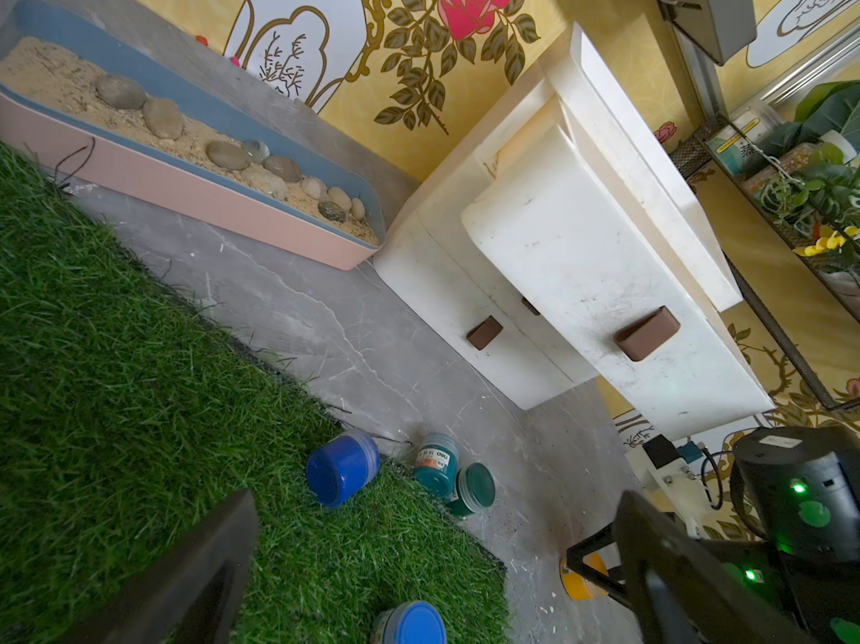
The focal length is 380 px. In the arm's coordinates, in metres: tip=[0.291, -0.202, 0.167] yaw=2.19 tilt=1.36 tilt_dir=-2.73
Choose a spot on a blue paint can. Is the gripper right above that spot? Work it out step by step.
Blue paint can: pixel (343, 463)
Going straight down, the gripper lands at: (205, 599)
Gap right in the picture ≈ 0.043 m
Gap up in the picture ≈ 0.062 m
Picture right, in the arm's axes = (cos(yaw), sin(yaw)) = (cos(2.19), sin(2.19)) = (-0.580, 0.814)
Picture up, in the arm's axes = (-sin(yaw), cos(yaw)) = (-0.814, -0.580)
Move = gap right × picture right + gap up × picture up = 0.043 × (-0.580, 0.814) + 0.062 × (-0.814, -0.580) = (-0.075, -0.001) m
Target = tip + move = (0.291, -0.202) + (-0.075, -0.001) = (0.216, -0.203) m
Distance to move = √((-0.075)² + (-0.001)²) = 0.075 m
Lined up (within 0.02 m)? 0.075 ≥ 0.02, so no
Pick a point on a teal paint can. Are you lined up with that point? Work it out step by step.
Teal paint can: pixel (440, 452)
Going straight down, the gripper lands at: (205, 599)
Gap right in the picture ≈ 0.132 m
Gap up in the picture ≈ 0.101 m
Picture right, in the arm's axes = (cos(yaw), sin(yaw)) = (cos(2.19), sin(2.19)) = (-0.580, 0.814)
Picture up, in the arm's axes = (-sin(yaw), cos(yaw)) = (-0.814, -0.580)
Move = gap right × picture right + gap up × picture up = 0.132 × (-0.580, 0.814) + 0.101 × (-0.814, -0.580) = (-0.159, 0.049) m
Target = tip + move = (0.291, -0.202) + (-0.159, 0.049) = (0.132, -0.153) m
Distance to move = √((-0.159)² + 0.049²) = 0.166 m
Lined up (within 0.02 m)? 0.166 ≥ 0.02, so no
